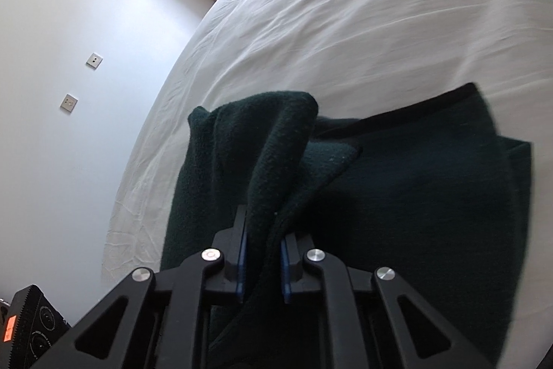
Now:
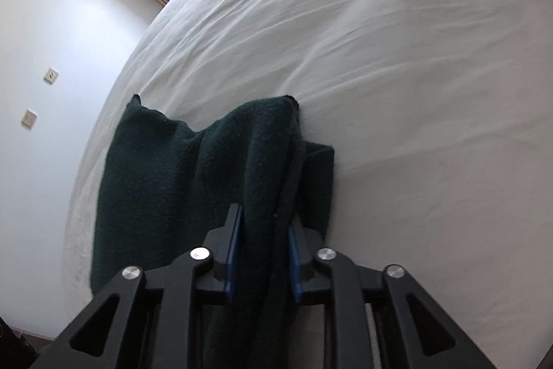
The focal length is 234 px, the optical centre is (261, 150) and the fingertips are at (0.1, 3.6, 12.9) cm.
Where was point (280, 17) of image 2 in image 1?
[419, 9]
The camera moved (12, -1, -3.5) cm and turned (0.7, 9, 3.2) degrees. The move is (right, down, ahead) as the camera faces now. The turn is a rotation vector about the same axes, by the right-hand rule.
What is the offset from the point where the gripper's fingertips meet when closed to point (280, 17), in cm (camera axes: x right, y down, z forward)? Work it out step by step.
Same point in image 1: (419, 9)
Lens distortion: too large to triangulate
Estimated depth ≈ 25.7 cm
Right of the camera ≈ 2.4 cm
Down from the camera ≈ -16.6 cm
From the fingertips = (right, down, depth) − fingertips = (2.4, -16.6, 25.7) − (0.1, 3.6, 12.9) = (2.3, -20.2, 12.8) cm
If I closed now, would that point be between the fingertips? no
